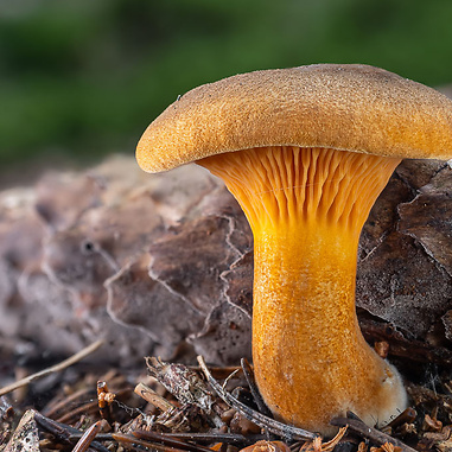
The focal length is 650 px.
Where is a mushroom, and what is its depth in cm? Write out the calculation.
Position in the image: (311, 214)
Endpoints: (297, 68), (325, 431)
Size in the image = √((325 - 297)² + (431 - 68)²) = 364 px
Real size ≈ 4.1 cm
Depth = focal length · real size / size in the image = 650 · 4.1 / 364 = 7.3 cm
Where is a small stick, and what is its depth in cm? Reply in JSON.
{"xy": [398, 444], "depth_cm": 7.2}
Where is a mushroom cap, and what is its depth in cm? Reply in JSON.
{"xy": [307, 116], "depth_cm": 6.3}
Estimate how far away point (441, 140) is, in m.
0.07
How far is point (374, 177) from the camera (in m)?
0.07
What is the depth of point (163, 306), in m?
0.10
